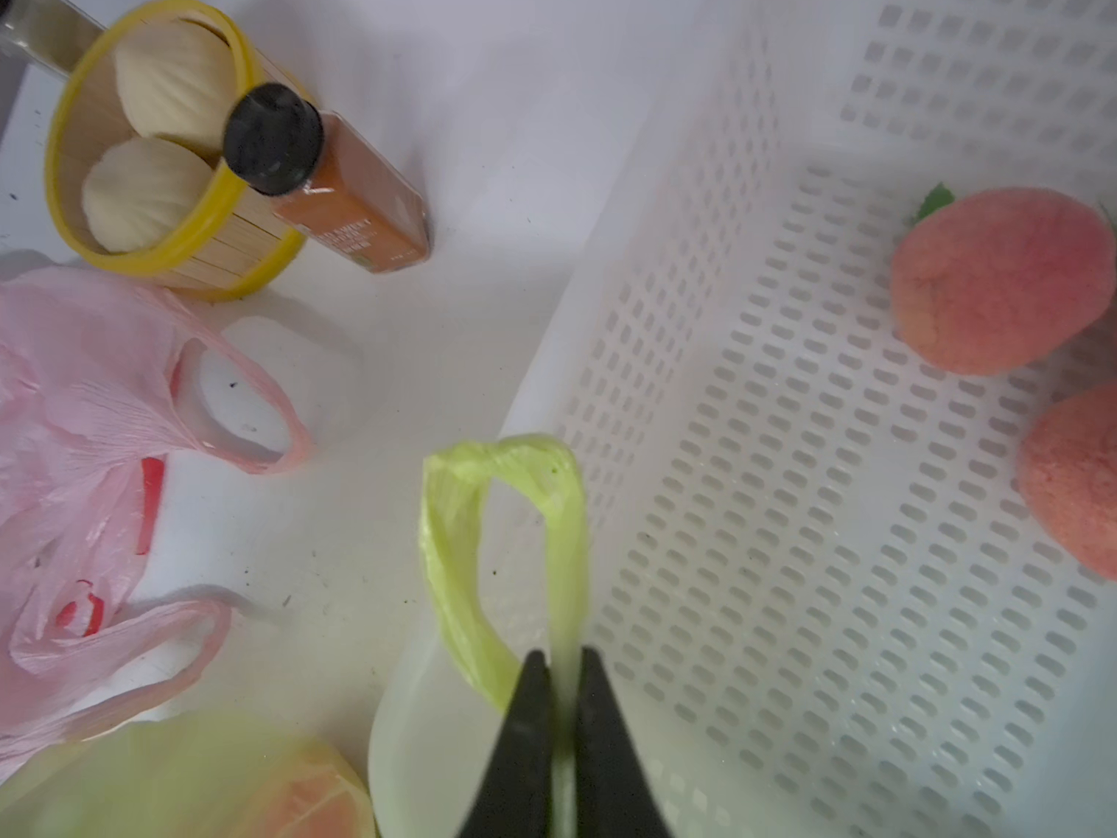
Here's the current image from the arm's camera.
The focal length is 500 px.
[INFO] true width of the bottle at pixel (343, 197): 5.2 centimetres
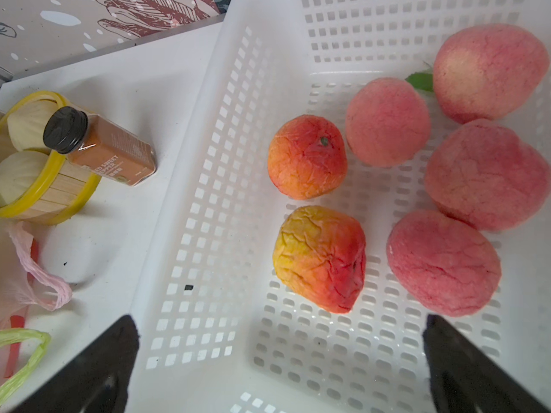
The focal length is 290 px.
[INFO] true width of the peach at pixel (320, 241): 6.7 centimetres
